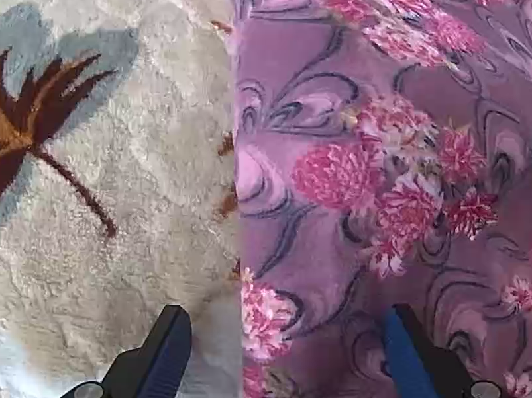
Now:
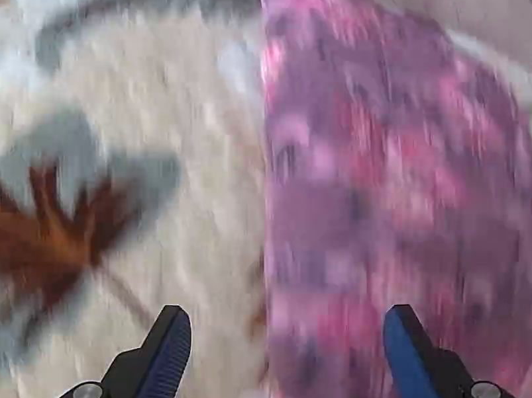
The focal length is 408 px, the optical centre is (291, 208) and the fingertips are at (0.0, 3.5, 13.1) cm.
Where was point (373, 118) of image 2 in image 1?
out of view
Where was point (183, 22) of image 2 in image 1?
out of view
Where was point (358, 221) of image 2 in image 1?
[344, 66]
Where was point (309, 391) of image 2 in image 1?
[292, 270]
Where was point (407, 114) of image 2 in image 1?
out of view
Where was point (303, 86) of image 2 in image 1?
out of view
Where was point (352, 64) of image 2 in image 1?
out of view
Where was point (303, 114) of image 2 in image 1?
out of view
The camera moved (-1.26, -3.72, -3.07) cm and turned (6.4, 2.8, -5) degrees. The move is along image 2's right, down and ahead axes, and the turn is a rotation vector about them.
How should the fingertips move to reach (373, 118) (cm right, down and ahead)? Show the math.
Same point in image 1: out of view, so can't triangulate
Depth by eye ~ 18.3 cm
Right of the camera ~ 3.8 cm
Down from the camera ~ -4.2 cm
From the fingertips = (right, down, depth) - fingertips = (3.8, -4.2, 18.3) - (0.0, 3.5, 13.1) = (3.8, -7.7, 5.2) cm
Between the fingers? no
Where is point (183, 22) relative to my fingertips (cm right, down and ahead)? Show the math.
Same point in image 1: out of view, so can't triangulate
Depth by eye ~ 21.7 cm
Right of the camera ~ -6.4 cm
Down from the camera ~ -11.1 cm
From the fingertips = (right, down, depth) - fingertips = (-6.4, -11.1, 21.7) - (0.0, 3.5, 13.1) = (-6.4, -14.6, 8.6) cm
Between the fingers? no
